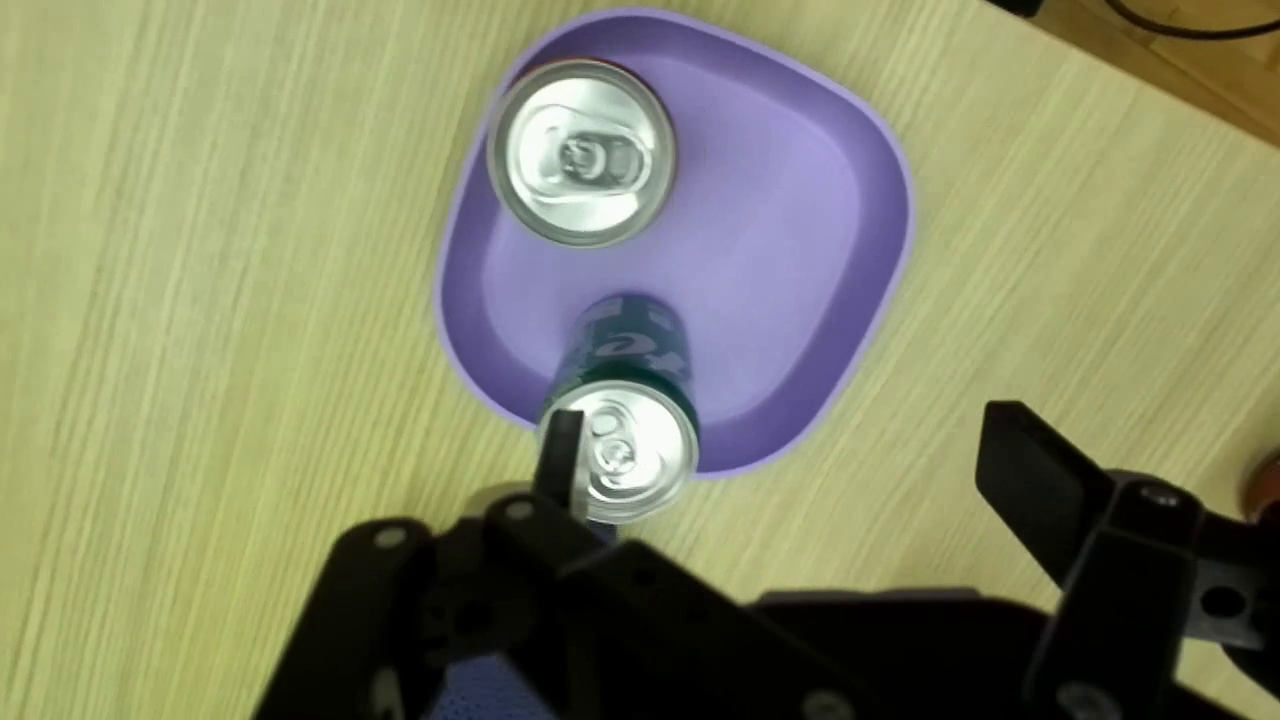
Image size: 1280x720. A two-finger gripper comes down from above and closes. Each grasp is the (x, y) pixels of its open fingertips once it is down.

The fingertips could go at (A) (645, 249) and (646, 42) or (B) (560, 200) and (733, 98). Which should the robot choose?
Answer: A

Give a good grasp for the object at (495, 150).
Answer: [[487, 72], [678, 222]]

